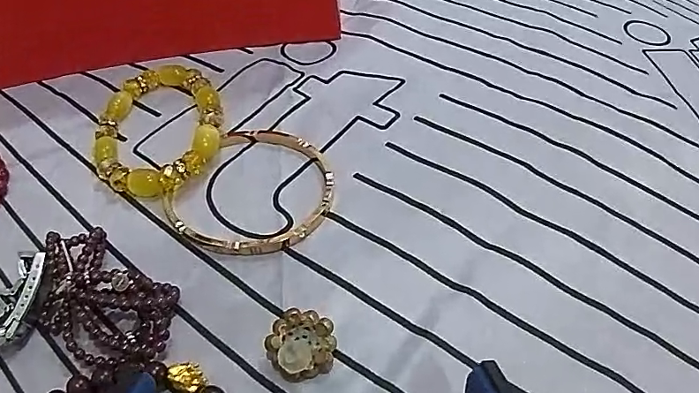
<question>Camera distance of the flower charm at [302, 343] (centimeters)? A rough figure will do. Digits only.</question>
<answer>14</answer>
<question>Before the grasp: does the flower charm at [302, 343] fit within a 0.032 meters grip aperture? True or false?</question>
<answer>True</answer>
